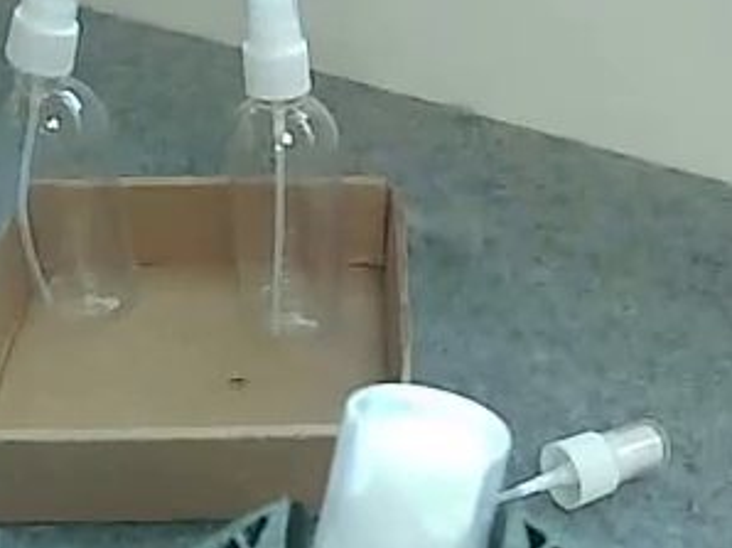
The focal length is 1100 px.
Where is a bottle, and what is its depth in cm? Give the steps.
Pixel: (283, 153)
Opposite edges: (229, 151), (337, 148)
Span in pixels = √((337 - 229)² + (151 - 148)²) = 108 px
Physical span ≈ 3.9 cm
Depth = focal length × physical span / span in pixels = 1100 × 3.9 / 108 = 39.7 cm
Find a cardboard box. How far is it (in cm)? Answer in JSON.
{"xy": [126, 387], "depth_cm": 41.3}
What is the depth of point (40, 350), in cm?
42.8
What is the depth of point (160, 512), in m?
0.357
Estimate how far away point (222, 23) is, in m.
0.641
